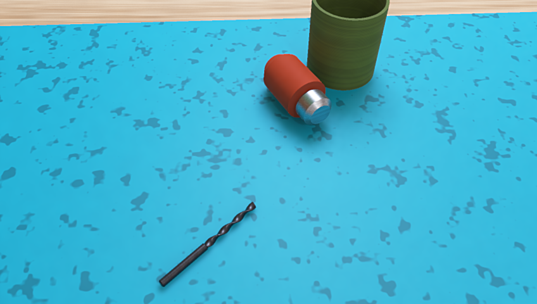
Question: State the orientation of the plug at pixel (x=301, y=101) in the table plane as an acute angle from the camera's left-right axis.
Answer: 60 deg

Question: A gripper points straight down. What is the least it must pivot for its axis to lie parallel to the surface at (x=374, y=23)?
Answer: 0 deg

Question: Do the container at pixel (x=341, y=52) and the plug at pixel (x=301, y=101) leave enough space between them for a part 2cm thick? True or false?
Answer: false

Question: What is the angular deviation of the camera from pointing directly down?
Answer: 41 deg

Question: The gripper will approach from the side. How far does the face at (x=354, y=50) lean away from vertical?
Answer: 0 deg

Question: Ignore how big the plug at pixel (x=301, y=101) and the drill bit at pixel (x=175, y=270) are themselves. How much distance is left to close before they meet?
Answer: 6cm

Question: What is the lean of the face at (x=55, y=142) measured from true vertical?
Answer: 90 deg

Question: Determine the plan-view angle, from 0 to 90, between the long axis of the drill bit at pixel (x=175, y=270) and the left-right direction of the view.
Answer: 46 deg

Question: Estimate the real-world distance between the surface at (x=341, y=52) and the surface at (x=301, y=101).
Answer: 4cm

